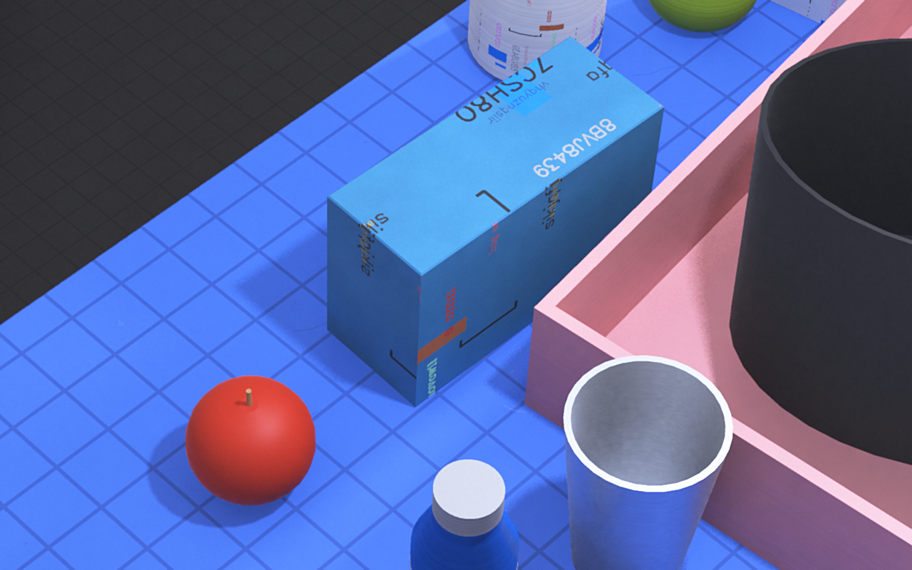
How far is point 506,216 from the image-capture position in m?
1.173

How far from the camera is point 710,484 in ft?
3.591

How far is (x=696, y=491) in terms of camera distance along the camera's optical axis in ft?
3.559

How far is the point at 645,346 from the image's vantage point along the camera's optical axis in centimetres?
125.1

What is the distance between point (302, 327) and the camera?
1254 mm

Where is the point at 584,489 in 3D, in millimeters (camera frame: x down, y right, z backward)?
(90, 56, -1097)

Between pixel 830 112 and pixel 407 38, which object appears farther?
pixel 407 38

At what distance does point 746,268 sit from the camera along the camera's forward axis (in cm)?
117.0

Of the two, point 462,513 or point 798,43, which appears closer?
point 462,513

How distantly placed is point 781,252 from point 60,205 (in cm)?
145.3

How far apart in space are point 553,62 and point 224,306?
0.206m

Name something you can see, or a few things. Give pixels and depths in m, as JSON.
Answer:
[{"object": "box", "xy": [485, 216], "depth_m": 1.171}]

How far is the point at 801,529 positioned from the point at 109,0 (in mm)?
1664

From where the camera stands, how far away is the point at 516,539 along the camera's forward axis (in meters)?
1.065

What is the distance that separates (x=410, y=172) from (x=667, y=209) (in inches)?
5.30

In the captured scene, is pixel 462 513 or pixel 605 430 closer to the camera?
pixel 462 513

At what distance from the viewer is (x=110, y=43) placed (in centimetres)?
262.3

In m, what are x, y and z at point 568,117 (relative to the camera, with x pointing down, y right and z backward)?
(-0.081, 0.055, -1.214)
